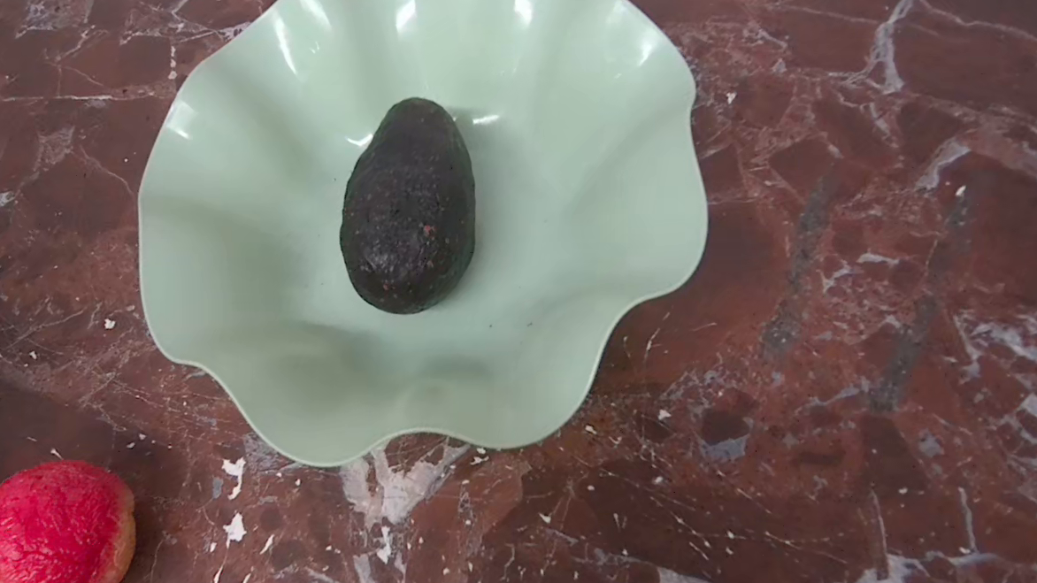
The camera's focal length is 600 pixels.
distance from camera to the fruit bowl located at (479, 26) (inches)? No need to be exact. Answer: 11 inches.
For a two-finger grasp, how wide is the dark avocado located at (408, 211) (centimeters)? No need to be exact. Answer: Somewhere near 5 centimeters.
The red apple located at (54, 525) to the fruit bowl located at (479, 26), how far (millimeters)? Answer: I'd say 263 millimeters.
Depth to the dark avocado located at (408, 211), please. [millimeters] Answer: That's 233 millimeters.
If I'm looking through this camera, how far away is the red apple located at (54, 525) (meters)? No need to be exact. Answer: The red apple located at (54, 525) sits about 0.22 meters away.
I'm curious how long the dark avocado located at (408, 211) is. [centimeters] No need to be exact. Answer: I'd say 9 centimeters.
